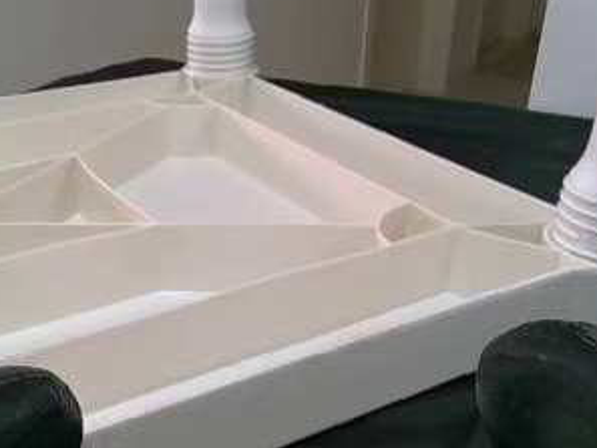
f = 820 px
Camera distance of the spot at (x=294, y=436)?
~24.1 centimeters
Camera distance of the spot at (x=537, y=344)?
~9.4 centimeters
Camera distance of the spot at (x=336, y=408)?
~24.7 centimeters
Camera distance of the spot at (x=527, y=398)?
~9.1 centimeters
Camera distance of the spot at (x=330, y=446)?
~25.0 centimeters
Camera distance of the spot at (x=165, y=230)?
~31.5 centimeters
